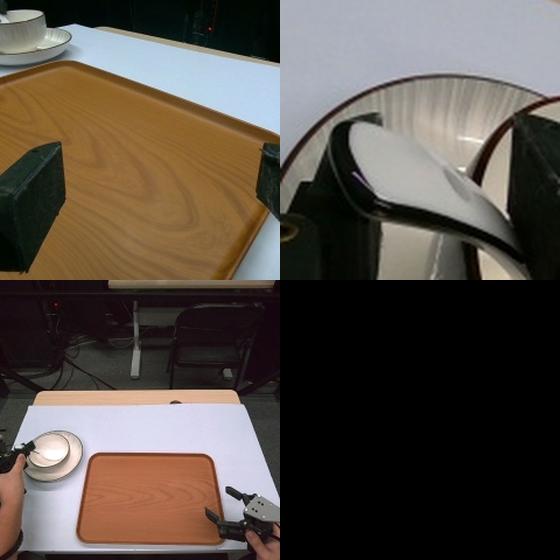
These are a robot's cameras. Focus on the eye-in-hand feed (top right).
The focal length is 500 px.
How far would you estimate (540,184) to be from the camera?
8.5 cm

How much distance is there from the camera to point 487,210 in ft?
0.308

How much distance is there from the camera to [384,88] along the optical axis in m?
0.171

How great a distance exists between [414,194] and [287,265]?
1.09 inches

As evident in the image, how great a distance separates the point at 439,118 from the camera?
19.2 cm

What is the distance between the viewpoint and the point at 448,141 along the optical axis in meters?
0.195

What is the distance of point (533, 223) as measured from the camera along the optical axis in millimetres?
88

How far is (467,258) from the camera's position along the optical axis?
8.1cm

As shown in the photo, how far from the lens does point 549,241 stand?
0.082 metres

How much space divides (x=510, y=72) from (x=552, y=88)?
2.6 centimetres

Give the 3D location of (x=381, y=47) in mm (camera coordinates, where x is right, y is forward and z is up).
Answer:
(-18, 235, 43)

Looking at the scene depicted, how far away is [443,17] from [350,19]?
0.057 meters

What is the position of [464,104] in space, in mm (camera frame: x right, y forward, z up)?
(17, 195, 14)

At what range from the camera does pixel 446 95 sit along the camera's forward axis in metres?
0.190

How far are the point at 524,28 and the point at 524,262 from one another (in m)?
0.230

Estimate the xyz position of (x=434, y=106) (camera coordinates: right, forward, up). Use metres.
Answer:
(0.006, 0.189, 0.012)
